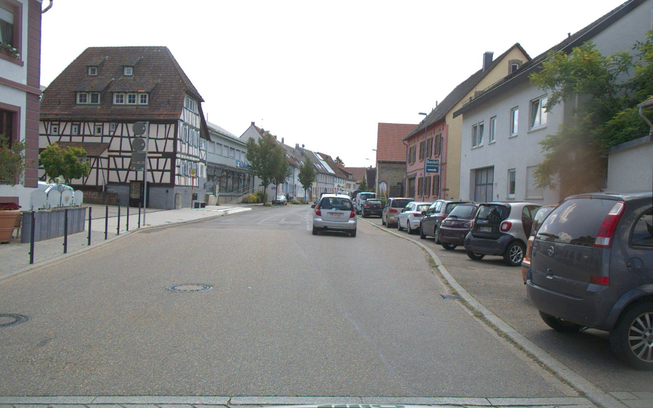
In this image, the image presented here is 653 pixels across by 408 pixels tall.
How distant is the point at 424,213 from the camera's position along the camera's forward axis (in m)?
21.8

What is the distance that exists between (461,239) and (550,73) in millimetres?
7208

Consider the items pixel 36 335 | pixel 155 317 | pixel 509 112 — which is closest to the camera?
pixel 36 335

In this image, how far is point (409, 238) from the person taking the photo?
22812 mm

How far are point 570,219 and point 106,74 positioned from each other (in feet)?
149

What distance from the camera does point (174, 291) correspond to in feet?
28.6

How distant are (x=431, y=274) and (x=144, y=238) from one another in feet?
35.0

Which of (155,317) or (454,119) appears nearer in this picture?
(155,317)

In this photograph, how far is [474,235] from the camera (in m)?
14.7

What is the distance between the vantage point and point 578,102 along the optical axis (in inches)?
856

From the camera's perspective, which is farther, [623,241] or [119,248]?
[119,248]

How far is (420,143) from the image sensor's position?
2003 inches

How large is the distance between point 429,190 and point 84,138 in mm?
27869

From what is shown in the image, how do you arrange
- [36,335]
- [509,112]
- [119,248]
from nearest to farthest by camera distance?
1. [36,335]
2. [119,248]
3. [509,112]

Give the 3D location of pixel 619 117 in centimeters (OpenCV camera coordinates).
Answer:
(931, -258, 1775)

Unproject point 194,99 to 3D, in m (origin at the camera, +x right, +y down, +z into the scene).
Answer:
(-11.57, -8.10, 46.32)

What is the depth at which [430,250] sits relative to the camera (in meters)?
17.0

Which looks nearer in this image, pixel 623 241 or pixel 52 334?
pixel 623 241

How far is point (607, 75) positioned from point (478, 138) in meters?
13.4

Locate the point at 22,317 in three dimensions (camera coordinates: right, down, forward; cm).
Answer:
(-379, 136, 673)

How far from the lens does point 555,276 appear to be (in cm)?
583

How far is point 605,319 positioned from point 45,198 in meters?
19.6

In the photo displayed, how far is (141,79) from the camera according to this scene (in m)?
44.1
